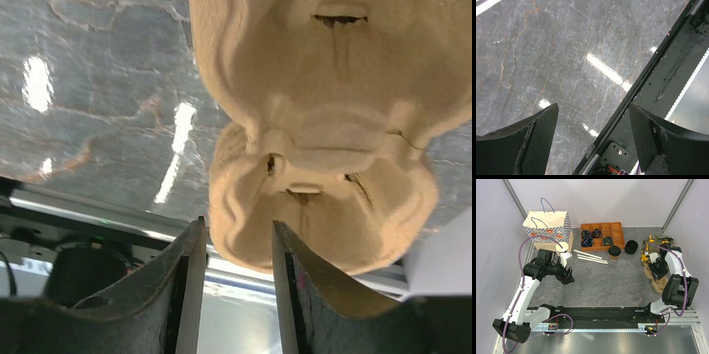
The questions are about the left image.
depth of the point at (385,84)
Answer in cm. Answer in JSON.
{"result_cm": 13.8}
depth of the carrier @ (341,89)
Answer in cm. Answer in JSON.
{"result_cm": 13.6}
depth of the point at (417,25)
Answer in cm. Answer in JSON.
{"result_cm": 13.9}
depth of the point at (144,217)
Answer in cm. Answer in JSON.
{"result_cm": 31.5}
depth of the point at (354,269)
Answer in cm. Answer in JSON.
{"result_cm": 21.4}
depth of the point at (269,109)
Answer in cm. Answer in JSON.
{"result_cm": 14.1}
